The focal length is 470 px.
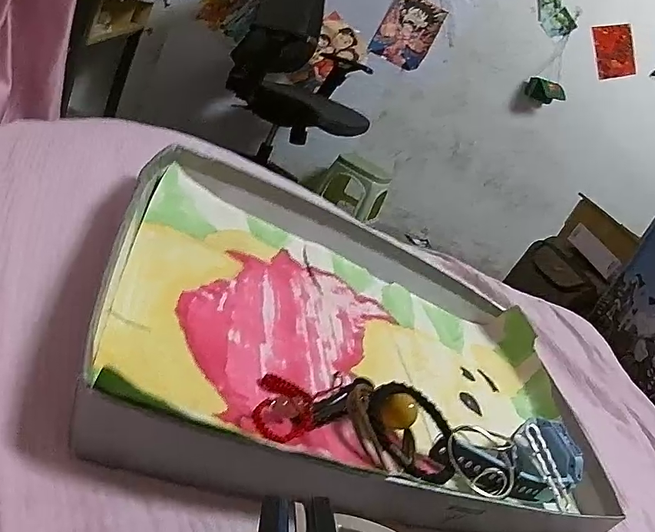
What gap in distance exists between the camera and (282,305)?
0.280m

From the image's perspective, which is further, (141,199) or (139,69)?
(139,69)

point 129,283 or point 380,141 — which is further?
point 380,141

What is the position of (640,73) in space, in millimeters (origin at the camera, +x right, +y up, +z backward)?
(1852, 1305, -2235)

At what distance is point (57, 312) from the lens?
0.600ft

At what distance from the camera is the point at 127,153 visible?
1.262 feet

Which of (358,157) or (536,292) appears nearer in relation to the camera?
(536,292)

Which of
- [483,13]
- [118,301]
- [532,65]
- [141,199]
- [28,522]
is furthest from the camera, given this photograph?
[532,65]

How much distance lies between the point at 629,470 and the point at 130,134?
0.598m

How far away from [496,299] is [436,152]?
74.12 inches

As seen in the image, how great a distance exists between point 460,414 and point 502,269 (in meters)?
2.695

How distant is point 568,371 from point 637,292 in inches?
40.09

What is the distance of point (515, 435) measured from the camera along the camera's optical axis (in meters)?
0.256

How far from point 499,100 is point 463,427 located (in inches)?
91.41

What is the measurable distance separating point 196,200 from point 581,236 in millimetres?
1680

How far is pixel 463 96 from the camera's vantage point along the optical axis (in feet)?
7.192

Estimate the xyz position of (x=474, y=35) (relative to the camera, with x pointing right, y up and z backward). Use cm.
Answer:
(70.2, 115.6, -202.7)

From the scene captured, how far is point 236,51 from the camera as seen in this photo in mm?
1537

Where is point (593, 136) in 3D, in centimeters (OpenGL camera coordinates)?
(155.3, 86.3, -242.2)

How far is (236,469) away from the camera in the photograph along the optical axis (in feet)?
0.466

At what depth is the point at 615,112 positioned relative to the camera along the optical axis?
235.4cm

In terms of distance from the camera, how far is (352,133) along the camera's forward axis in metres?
1.742

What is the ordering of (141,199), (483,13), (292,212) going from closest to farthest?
(141,199)
(292,212)
(483,13)
